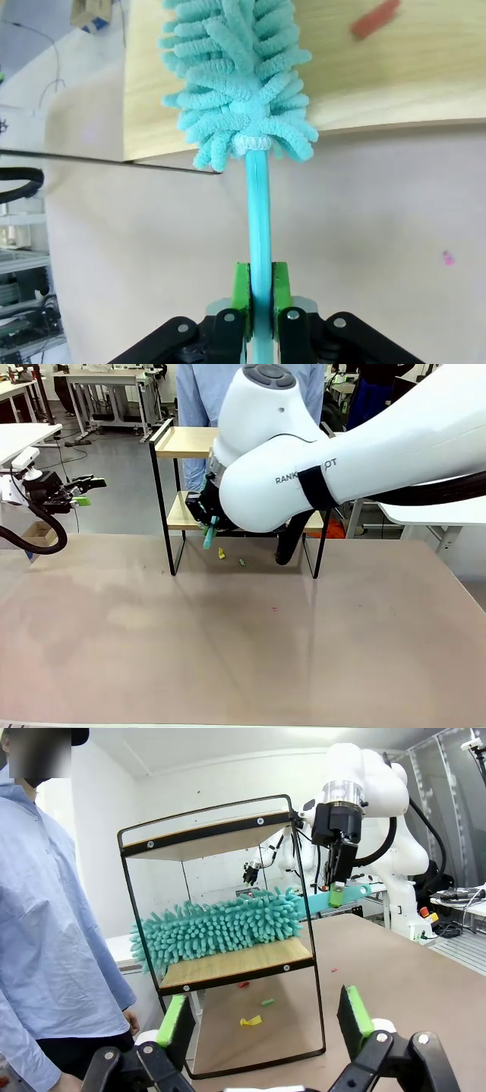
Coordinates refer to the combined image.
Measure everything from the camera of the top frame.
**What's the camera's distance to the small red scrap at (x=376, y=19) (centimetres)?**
It's about 16.4cm away.

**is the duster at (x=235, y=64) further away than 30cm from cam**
No

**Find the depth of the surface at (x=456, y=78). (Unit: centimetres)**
Roughly 14.6cm.

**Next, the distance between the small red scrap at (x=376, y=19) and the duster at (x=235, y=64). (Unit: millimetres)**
About 110mm.

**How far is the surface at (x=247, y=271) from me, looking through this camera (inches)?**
5.2in.

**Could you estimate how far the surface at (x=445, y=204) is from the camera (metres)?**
Looks like 0.281m.

